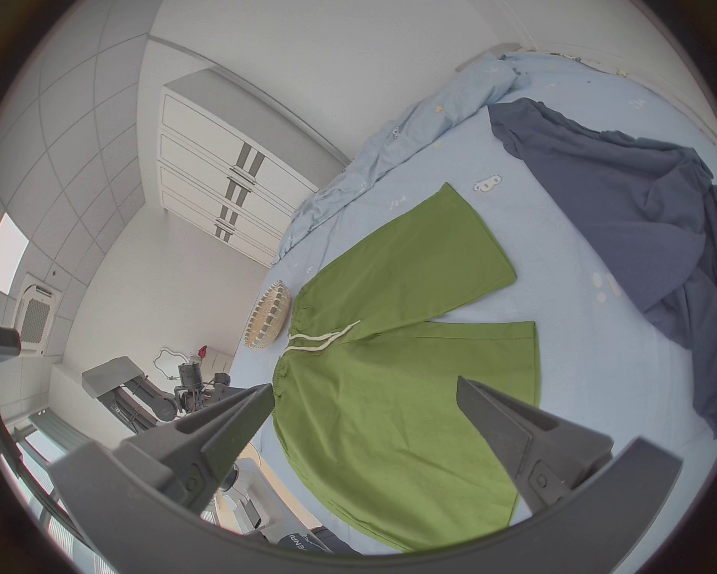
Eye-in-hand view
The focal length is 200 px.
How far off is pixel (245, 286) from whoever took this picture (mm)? About 3065 mm.
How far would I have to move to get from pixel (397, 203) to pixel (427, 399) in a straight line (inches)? They're about 17.1 in apart.
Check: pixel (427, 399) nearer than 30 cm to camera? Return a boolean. true
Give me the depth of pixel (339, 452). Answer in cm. Maybe 23.3 cm.
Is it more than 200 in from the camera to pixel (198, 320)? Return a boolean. false
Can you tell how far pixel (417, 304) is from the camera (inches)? It's 10.6 in away.
